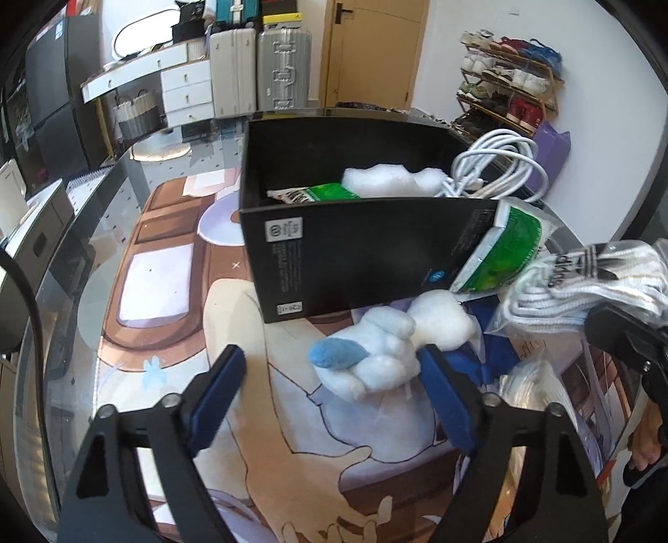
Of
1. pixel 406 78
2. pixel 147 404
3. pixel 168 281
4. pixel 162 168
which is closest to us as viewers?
pixel 147 404

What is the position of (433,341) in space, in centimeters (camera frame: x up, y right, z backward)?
(-3.2, 5.0, -11.9)

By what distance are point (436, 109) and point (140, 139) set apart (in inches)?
95.58

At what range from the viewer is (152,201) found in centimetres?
20.4

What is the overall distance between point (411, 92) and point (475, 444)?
2.81 m

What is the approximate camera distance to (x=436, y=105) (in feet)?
5.88

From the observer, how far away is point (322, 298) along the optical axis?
131 millimetres

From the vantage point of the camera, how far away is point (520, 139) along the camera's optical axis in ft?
0.36

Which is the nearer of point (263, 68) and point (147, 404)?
point (147, 404)

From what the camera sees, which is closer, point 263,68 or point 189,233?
point 189,233

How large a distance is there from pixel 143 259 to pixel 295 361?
14.2cm

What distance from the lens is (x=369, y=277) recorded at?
12.7cm

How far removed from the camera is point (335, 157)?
0.19 metres

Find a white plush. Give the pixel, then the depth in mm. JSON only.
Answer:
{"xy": [375, 354], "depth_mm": 101}

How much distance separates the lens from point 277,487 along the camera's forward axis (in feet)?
0.27

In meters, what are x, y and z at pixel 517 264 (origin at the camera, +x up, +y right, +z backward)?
(0.008, 0.116, -0.131)

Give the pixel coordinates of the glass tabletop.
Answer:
(125, 258)

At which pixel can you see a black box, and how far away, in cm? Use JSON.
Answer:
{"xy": [359, 258], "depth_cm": 11.4}

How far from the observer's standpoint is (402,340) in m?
0.11

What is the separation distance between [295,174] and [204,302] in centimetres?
12.0
